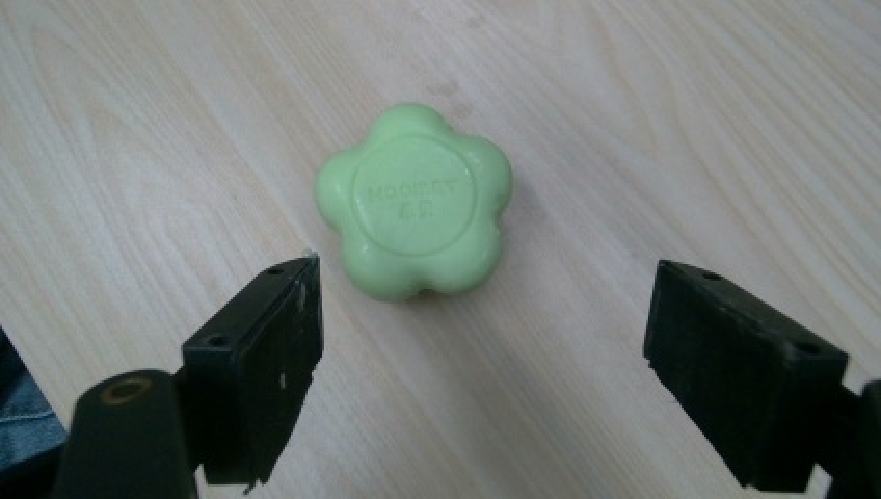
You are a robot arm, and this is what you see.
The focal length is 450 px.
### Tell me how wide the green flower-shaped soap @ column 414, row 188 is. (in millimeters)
60 mm

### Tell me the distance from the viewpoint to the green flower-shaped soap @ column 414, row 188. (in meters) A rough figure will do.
0.14 m

